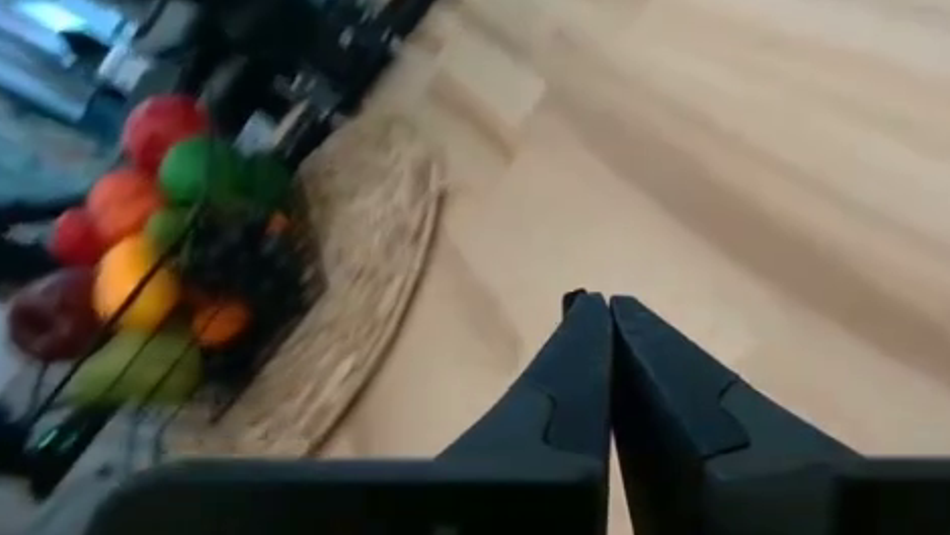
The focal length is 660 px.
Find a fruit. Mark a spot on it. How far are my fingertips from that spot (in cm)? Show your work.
Where the fingertips would meet: at (614, 320), depth ≈ 10.9 cm
Fruit: at (167, 120), depth ≈ 60.7 cm
Forward = object depth − fingertip depth = 60.7 − 10.9 = 49.8 cm
Right of the fingertips ≈ -36.7 cm
Down from the fingertips ≈ -10.0 cm
Straight-line distance = √(forward² + right² + down²) = √(49.8² + (-36.7)² + (-10.0)²) = 62.7 cm
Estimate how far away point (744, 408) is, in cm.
6.7
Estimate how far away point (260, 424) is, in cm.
50.8
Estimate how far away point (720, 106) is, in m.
0.367
